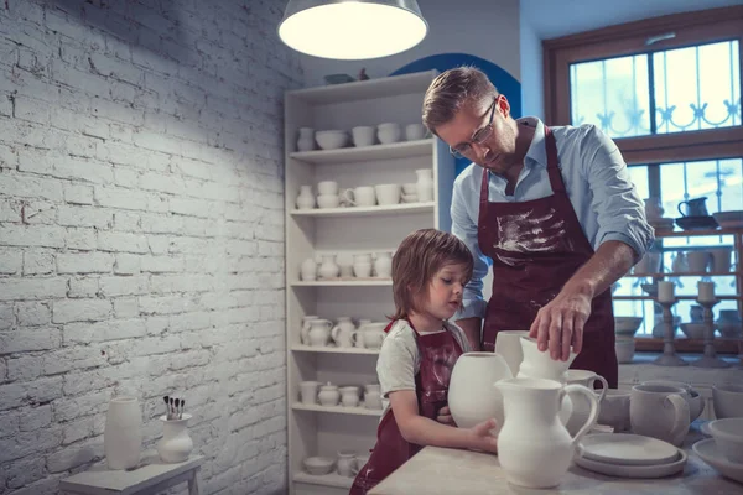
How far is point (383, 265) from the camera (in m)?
3.457
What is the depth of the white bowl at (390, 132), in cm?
347.9
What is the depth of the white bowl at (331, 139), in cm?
362.3
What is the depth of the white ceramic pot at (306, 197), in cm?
368.8
